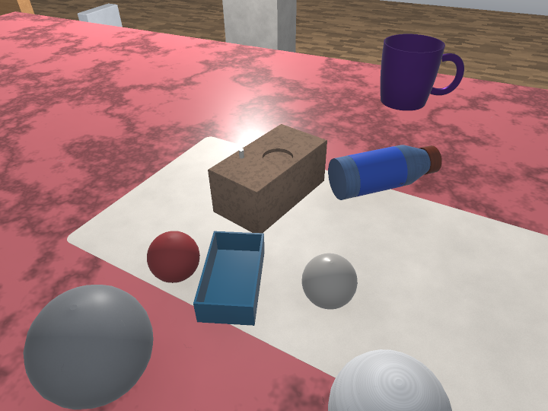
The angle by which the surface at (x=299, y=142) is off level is 0°.
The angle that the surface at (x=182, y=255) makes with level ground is 51°.
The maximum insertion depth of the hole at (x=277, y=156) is 4 millimetres.
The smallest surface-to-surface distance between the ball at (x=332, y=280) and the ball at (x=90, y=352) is 112 millimetres.
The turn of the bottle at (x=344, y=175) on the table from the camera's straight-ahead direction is 72°.
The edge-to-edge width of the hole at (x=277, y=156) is 30 millimetres.
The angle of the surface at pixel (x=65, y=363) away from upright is 40°.
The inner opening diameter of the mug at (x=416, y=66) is 78 millimetres.
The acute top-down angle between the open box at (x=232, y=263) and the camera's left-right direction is 86°.
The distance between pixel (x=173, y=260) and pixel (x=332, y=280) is 123 millimetres.
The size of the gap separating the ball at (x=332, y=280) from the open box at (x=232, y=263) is 35 millimetres.
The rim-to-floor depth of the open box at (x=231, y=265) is 21 millimetres.
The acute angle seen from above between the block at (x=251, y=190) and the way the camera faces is 39°.
